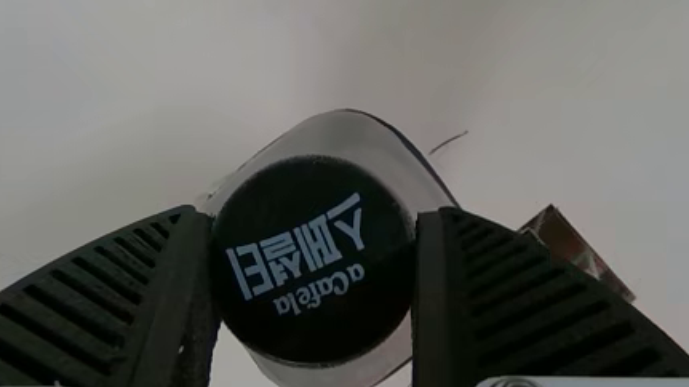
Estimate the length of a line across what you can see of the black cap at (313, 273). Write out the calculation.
Physical size ≈ 3.8 cm
Edge pixels: (313, 157), (313, 363)
Size in pixels = 363 - 157 = 206 px
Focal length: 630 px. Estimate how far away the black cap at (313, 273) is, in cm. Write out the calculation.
Depth = focal length × physical size / size in pixels = 630 × 3.8 / 206 = 11.6 cm
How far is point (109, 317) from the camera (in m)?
0.091
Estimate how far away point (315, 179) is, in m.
0.118
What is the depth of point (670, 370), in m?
0.080
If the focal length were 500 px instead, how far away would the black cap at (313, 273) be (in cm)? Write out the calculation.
Depth = focal length × physical size / size in pixels = 500 × 3.8 / 206 = 9.2 cm
